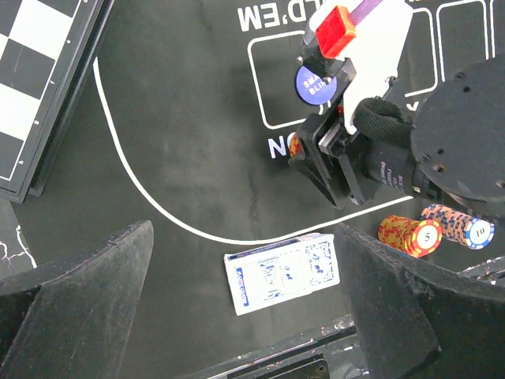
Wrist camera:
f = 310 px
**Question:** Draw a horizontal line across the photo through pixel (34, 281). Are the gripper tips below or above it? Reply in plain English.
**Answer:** The gripper tips appear above pixel (34, 281) in the photo.

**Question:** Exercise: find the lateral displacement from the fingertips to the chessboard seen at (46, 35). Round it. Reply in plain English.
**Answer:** My estimate is 0.16 metres left.

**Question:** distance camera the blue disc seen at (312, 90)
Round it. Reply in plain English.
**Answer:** Roughly 0.34 metres.

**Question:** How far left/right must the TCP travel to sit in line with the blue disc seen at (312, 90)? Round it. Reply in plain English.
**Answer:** 0.07 metres right to line up with the blue disc seen at (312, 90).

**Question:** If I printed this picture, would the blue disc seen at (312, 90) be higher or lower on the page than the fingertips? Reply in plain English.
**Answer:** The blue disc seen at (312, 90) is higher in the picture.

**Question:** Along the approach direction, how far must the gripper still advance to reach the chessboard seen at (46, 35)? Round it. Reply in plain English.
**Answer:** About 0.17 metres.

